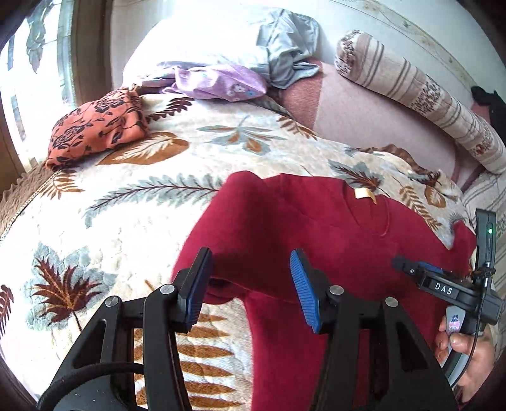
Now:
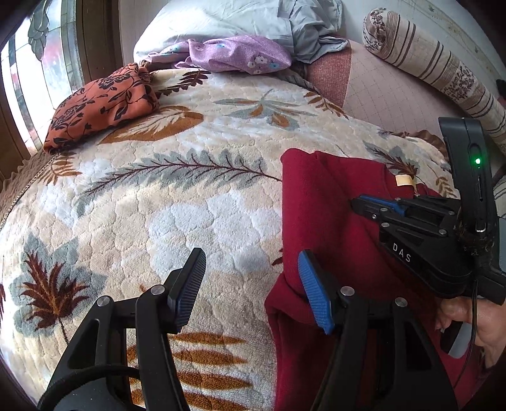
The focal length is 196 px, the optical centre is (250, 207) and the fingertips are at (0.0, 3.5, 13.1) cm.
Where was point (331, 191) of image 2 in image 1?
[293, 209]
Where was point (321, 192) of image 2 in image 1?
[284, 209]
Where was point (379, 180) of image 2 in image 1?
[337, 196]
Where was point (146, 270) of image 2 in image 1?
[151, 271]
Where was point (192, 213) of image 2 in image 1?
[183, 226]
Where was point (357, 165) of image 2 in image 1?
[317, 183]
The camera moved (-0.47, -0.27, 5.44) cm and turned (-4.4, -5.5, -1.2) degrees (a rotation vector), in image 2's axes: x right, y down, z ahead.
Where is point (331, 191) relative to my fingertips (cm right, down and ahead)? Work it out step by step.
Same point in image 1: (293, 209)
Lens distortion: too large to triangulate
Estimated depth: about 16.5 cm
Right of the camera: about 7.3 cm
Down from the camera: about -1.4 cm
From the fingertips = (right, down, depth) - fingertips = (7.3, -1.4, 16.5) - (0.0, 3.5, 13.1) = (7.3, -4.9, 3.4) cm
Between the fingers? no
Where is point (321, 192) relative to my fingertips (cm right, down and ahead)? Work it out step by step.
Same point in image 1: (284, 209)
Lens distortion: too large to triangulate
Estimated depth: about 15.8 cm
Right of the camera: about 6.0 cm
Down from the camera: about -1.3 cm
From the fingertips = (right, down, depth) - fingertips = (6.0, -1.3, 15.8) - (0.0, 3.5, 13.1) = (6.0, -4.8, 2.7) cm
Between the fingers? no
